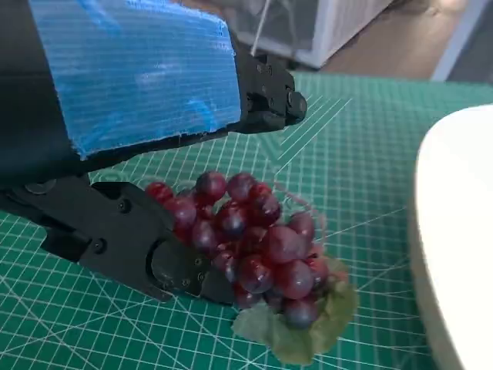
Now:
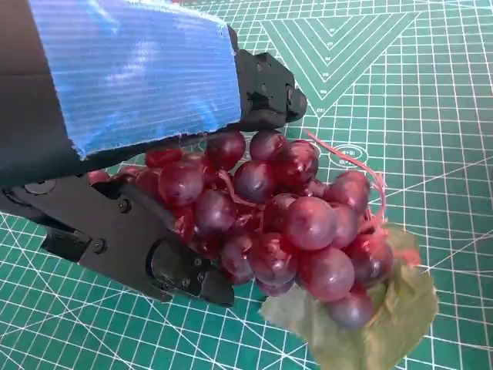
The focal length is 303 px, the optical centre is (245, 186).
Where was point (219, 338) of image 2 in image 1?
[195, 351]
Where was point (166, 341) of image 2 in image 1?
[147, 356]
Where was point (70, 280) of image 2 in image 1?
[54, 306]
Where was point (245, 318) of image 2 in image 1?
[217, 334]
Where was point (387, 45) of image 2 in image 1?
[326, 121]
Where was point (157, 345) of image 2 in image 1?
[139, 360]
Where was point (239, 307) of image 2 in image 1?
[212, 325]
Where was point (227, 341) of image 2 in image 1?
[202, 353]
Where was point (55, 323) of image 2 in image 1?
[38, 346]
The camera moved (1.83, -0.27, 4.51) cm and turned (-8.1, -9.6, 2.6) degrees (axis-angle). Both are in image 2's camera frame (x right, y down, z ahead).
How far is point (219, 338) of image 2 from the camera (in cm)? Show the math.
In image 1: (195, 351)
Lens distortion: small
Without the rotation = (195, 351) rotated by (8.1, 9.6, -2.6) degrees = (254, 298)
Parallax in y = 298 − 338 = -40 px
Pixels from centre = 298 − 186 = 112 px
Depth = (focal length × move down − pixels from centre × move ahead) / parallax = (303 × (-0.27) − 112 × 4.51) / (-40) = (-81.81 − 505.12) / (-40) = -586.93 / (-40) = 14.7 cm
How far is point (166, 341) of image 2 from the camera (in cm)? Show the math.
In image 1: (147, 356)
Lens distortion: small
Without the rotation = (147, 356) rotated by (8.1, 9.6, -2.6) degrees = (211, 301)
Parallax in x = 211 − 166 = 45 px
Pixels from centre = 211 − 245 = -34 px
Depth = (focal length × move right − pixels from centre × move ahead) / parallax = (303 × 1.83 − (-34) × 4.51) / 45 = (554.49 − (-153.34)) / 45 = 707.83 / 45 = 15.7 cm
